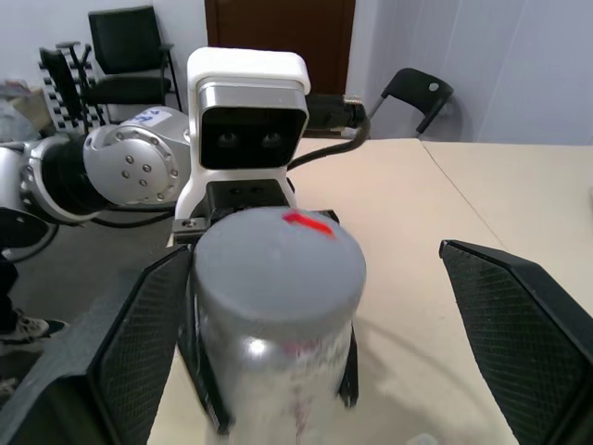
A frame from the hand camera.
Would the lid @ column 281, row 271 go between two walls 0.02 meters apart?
No

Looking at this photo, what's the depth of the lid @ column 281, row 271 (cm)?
About 9.0 centimeters

